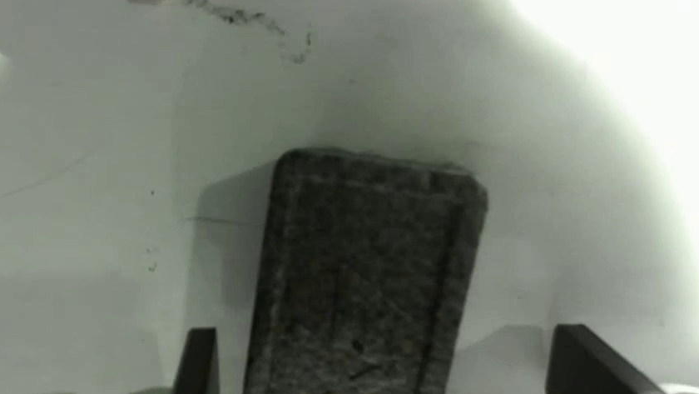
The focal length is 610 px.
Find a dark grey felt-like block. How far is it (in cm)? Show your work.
Location: (375, 220)
Edge pixels: (255, 305), (456, 334)
Apparent span = √((456 - 255)² + (334 - 305)²) = 203 px
True span ≈ 4.7 cm
Depth = focal length × true span / apparent span = 610 × 4.7 / 203 = 14.1 cm
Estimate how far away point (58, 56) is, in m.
0.184
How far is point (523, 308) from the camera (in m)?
0.164
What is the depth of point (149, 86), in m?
0.179
